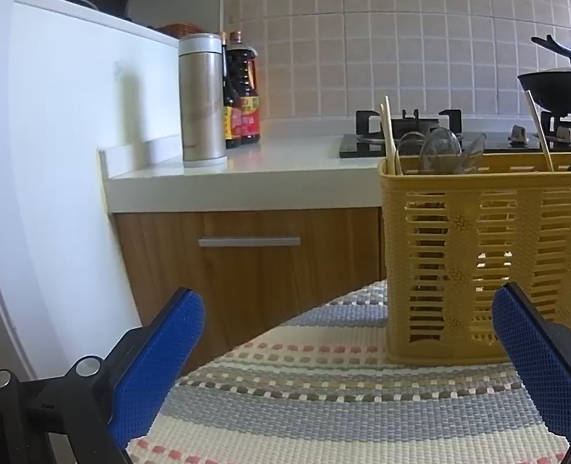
**between the dark sauce bottle at (243, 94) and the counter at (243, 176) which is further from camera
A. the counter
B. the dark sauce bottle**
B. the dark sauce bottle

**between the steel flask at (202, 99) and the yellow basket at (508, 259) which is further from camera
A. the yellow basket
B. the steel flask**
B. the steel flask

**between the striped mat at (349, 459) and pixel (328, 323) which is further from camera
A. pixel (328, 323)
B. the striped mat at (349, 459)**
A. pixel (328, 323)

**between pixel (462, 221) and pixel (118, 122) which is further from camera
A. pixel (462, 221)
B. pixel (118, 122)**
B. pixel (118, 122)

